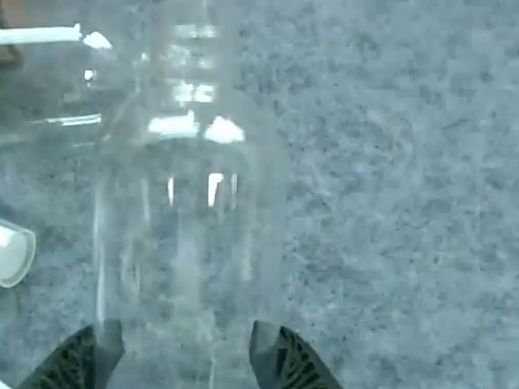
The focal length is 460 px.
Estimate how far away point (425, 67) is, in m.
0.17
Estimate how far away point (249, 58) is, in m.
0.16
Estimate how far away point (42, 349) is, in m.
0.14
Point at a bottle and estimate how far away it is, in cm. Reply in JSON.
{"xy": [191, 173], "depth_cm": 12.8}
